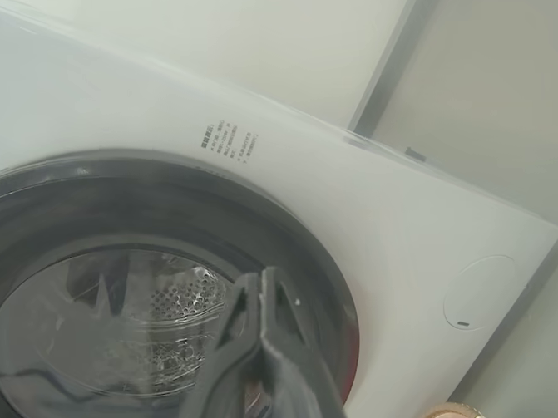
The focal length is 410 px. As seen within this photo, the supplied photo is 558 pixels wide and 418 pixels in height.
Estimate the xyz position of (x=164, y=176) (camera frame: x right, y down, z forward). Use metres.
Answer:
(-0.089, -0.025, 0.314)

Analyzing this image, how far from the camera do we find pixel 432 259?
43.6cm

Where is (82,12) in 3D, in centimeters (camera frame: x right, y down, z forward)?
(-35.1, -35.1, 74.1)

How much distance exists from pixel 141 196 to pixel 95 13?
587 mm

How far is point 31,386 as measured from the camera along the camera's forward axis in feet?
1.38

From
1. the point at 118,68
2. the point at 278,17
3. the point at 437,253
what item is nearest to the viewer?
the point at 118,68

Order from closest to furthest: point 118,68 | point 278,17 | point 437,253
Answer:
1. point 118,68
2. point 437,253
3. point 278,17

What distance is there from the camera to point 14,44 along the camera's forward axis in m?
0.30

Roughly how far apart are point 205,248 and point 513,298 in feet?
1.19

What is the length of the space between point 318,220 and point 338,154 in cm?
6.4

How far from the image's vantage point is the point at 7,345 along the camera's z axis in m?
0.40

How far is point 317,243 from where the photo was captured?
360mm

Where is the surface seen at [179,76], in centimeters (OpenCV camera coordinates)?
(-7.9, -10.3, 32.9)

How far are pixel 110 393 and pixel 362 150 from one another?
15.85 inches

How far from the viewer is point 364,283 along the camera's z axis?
1.399 feet

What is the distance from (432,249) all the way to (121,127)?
32.2 cm

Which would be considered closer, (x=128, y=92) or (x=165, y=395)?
(x=128, y=92)

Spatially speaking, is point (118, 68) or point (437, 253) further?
point (437, 253)

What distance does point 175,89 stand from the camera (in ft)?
1.08

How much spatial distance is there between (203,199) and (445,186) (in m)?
0.24

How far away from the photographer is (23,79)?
0.999 ft

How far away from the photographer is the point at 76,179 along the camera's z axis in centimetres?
30.1
